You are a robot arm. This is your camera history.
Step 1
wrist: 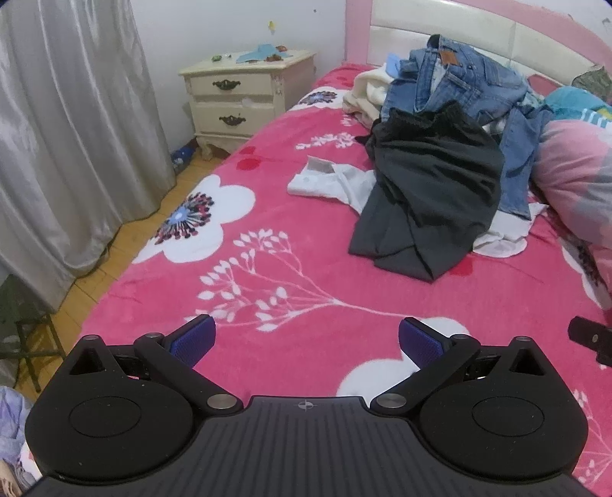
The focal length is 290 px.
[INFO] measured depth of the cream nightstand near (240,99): 1104 mm
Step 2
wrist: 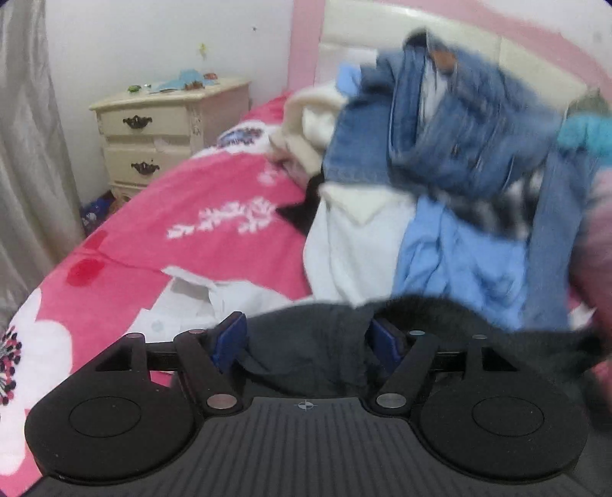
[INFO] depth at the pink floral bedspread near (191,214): 348 mm
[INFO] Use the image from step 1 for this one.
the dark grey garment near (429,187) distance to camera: 411 mm
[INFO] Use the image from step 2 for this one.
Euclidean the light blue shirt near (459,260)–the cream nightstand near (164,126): 915 mm
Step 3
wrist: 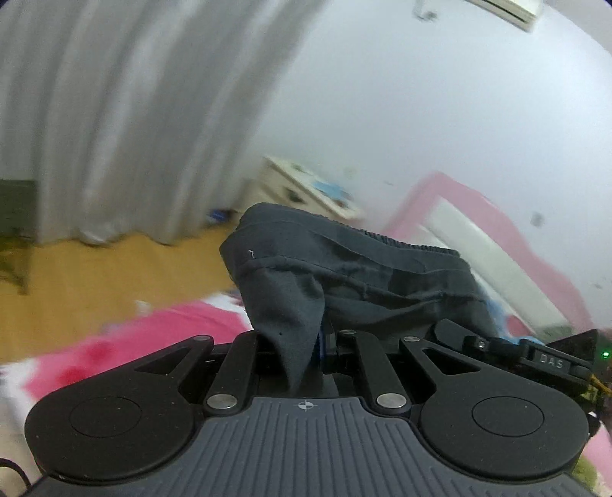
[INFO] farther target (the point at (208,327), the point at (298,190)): the point at (298,190)
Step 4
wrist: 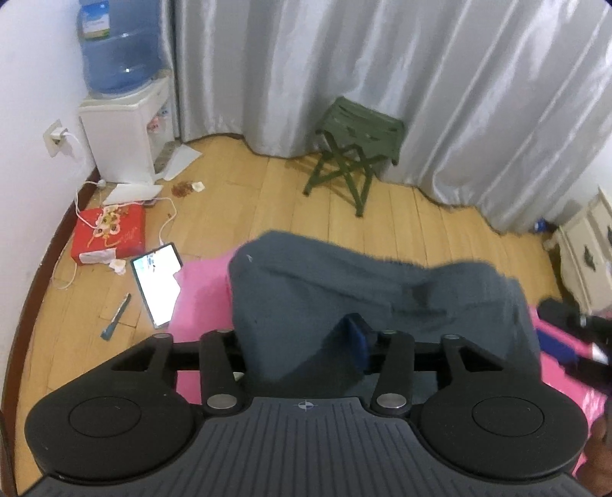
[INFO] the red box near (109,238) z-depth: 722 mm
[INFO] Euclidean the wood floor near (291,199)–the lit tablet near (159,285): 541 mm
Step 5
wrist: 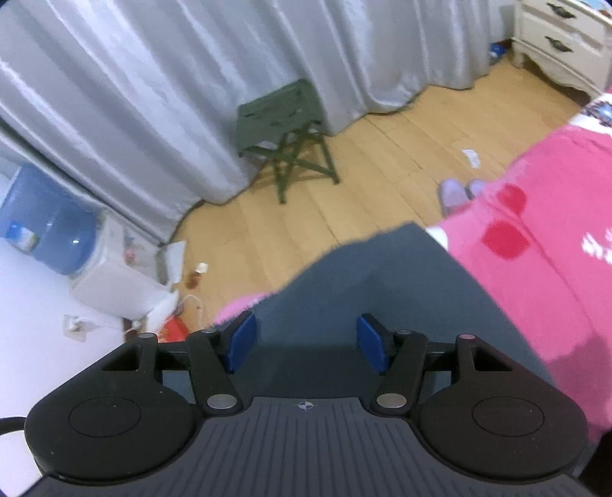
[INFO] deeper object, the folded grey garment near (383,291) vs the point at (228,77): the point at (228,77)
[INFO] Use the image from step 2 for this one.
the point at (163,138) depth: 816 mm
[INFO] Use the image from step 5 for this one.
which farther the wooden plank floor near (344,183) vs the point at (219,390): the wooden plank floor near (344,183)
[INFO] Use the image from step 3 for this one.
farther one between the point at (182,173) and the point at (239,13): the point at (182,173)
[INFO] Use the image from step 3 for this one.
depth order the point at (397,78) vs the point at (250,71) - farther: the point at (397,78)
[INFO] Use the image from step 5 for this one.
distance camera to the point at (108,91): 612 mm
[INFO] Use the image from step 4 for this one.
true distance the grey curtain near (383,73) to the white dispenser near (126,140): 906 mm
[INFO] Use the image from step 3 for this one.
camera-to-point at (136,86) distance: 751 mm
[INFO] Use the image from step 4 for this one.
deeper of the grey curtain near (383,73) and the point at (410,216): the point at (410,216)
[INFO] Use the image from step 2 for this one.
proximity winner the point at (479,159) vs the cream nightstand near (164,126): the point at (479,159)
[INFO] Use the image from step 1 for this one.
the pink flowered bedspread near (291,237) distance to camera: 425 mm
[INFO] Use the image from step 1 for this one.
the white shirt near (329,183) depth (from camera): 489 mm
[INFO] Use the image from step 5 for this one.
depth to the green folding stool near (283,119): 872 mm
